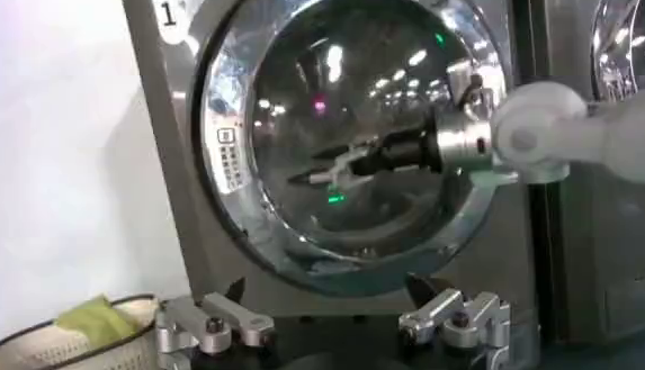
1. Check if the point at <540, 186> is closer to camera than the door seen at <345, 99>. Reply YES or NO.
NO.
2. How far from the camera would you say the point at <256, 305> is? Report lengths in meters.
Roughly 0.609m from the viewpoint.
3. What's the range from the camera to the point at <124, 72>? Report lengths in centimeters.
The camera is 120.0cm from the point at <124, 72>.
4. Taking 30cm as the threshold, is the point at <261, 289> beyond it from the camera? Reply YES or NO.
YES.
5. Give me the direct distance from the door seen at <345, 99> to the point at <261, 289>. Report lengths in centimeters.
It comes to 34.5cm.
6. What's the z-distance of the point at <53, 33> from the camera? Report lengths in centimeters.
Depth: 112.9cm.
